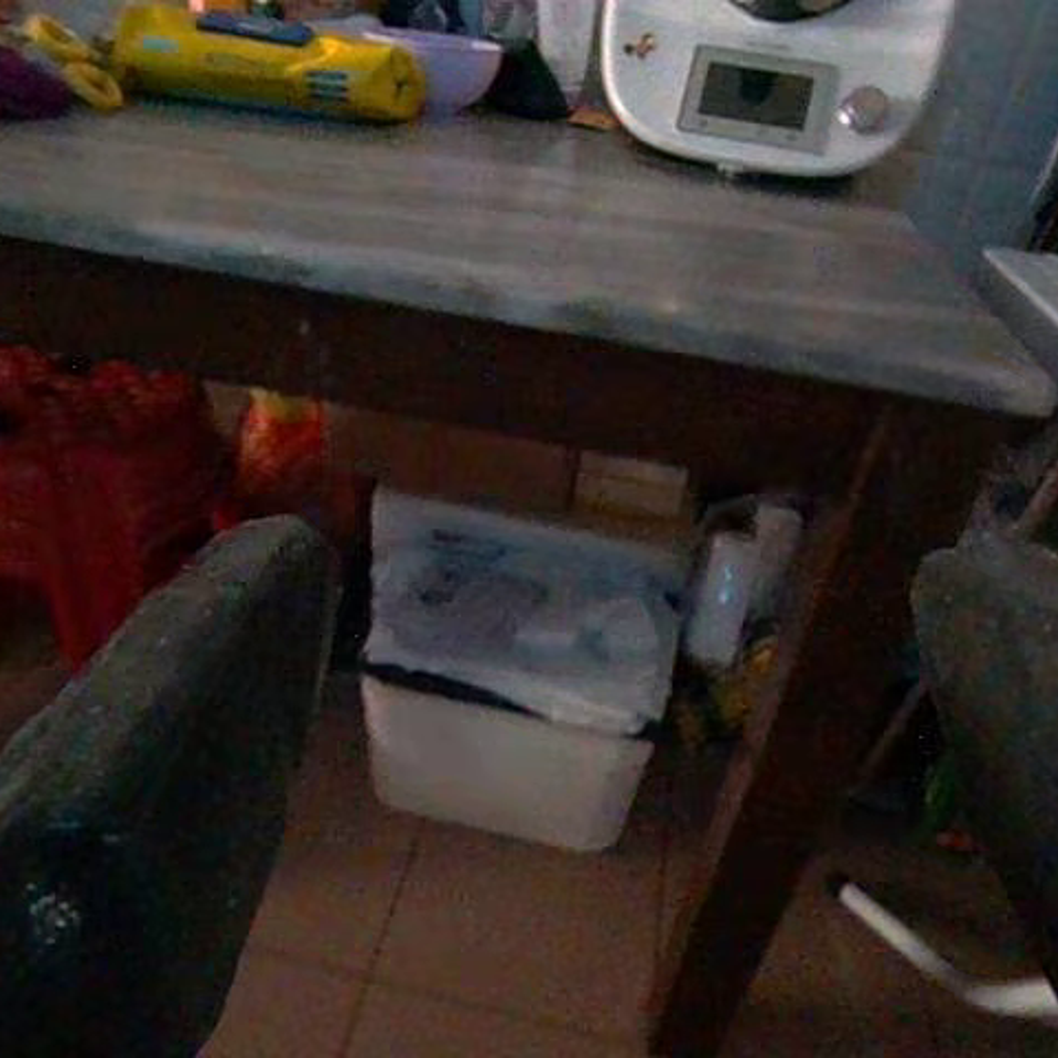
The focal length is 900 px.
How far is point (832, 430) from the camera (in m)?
0.481
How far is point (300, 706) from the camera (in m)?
0.088
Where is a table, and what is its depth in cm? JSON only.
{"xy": [490, 221], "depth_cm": 54.5}
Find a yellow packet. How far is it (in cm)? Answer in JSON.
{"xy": [261, 62], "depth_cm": 72.3}
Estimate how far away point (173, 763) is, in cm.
6.4
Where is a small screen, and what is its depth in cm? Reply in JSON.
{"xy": [779, 82], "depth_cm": 72.9}
